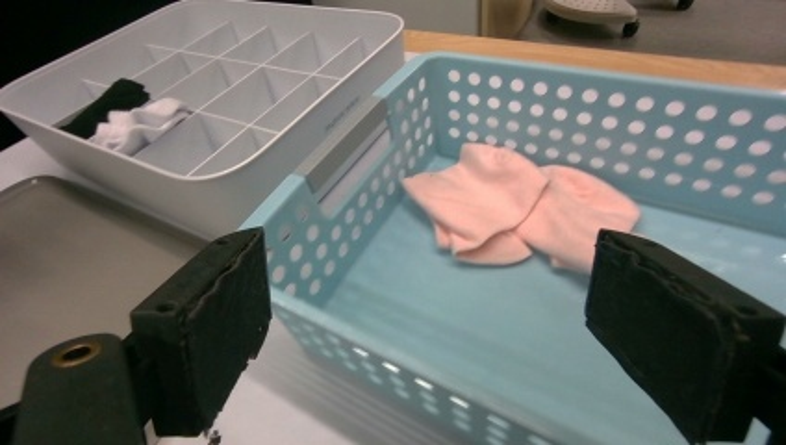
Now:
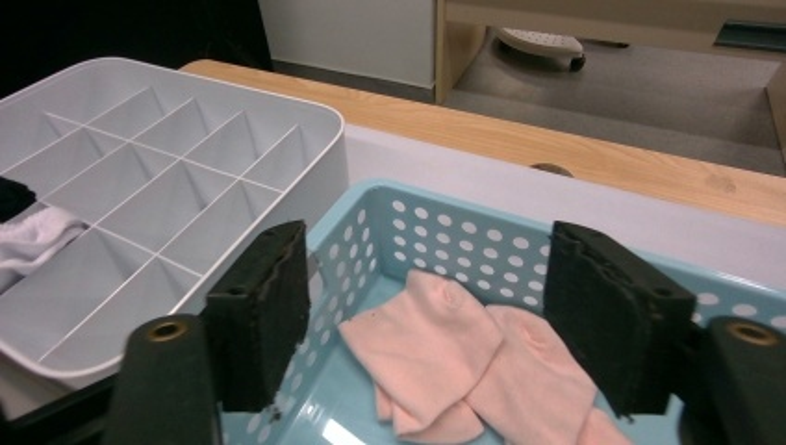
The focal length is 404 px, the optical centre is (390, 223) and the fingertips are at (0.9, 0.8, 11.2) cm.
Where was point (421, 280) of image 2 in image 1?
[474, 149]
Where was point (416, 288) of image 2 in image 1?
[468, 155]
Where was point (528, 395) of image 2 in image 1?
[572, 220]
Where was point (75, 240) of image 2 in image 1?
[184, 120]
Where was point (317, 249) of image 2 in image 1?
[387, 97]
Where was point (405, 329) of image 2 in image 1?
[460, 186]
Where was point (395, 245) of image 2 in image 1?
[450, 121]
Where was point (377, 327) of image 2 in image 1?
[435, 182]
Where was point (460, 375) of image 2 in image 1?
[510, 214]
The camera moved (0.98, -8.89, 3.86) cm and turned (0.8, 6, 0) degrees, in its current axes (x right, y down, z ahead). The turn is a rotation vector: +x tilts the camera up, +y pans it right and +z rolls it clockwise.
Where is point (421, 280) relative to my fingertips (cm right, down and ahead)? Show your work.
Same point in image 1: (474, 149)
Lens distortion: small
Without the rotation = (474, 149) rotated by (-0.8, -6, 0) degrees = (430, 156)
Parallax in y = 156 − 280 = -124 px
Pixels from centre = 156 − 223 = -67 px
Depth = (focal length × move down − pixels from centre × move ahead) / parallax = (404 × (-8.89) − (-67) × 3.86) / (-124) = (-3591.56 − (-258.62)) / (-124) = -3332.94 / (-124) = 26.9 cm
Right of the camera = (x − centre x) × depth / focal length = (421 − 390) × 26.9 / 404 = 2.1 cm
Down from the camera = (y − centre y) × depth / focal length = (280 − 223) × 26.9 / 404 = 3.8 cm
Offset = (right, down, depth) − fingertips = (2.1, 3.8, 26.9) − (0.9, 0.8, 11.2) = (1.2, 3.0, 15.7) cm
Would the fingertips close on that exact spot? no
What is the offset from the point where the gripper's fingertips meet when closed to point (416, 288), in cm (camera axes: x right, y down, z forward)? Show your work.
Same point in image 1: (468, 155)
Lens distortion: small
Without the rotation = (468, 155) rotated by (-0.8, -6, 0) degrees = (425, 162)
Parallax in y = 162 − 288 = -126 px
Pixels from centre = 162 − 223 = -61 px
Depth = (focal length × move down − pixels from centre × move ahead) / parallax = (404 × (-8.89) − (-61) × 3.86) / (-126) = (-3591.56 − (-235.46)) / (-126) = -3356.1 / (-126) = 26.6 cm
Right of the camera = (x − centre x) × depth / focal length = (416 − 390) × 26.6 / 404 = 1.7 cm
Down from the camera = (y − centre y) × depth / focal length = (288 − 223) × 26.6 / 404 = 4.3 cm
Offset = (right, down, depth) − fingertips = (1.7, 4.3, 26.6) − (0.9, 0.8, 11.2) = (0.8, 3.5, 15.4) cm
Would the fingertips close on that exact spot? no
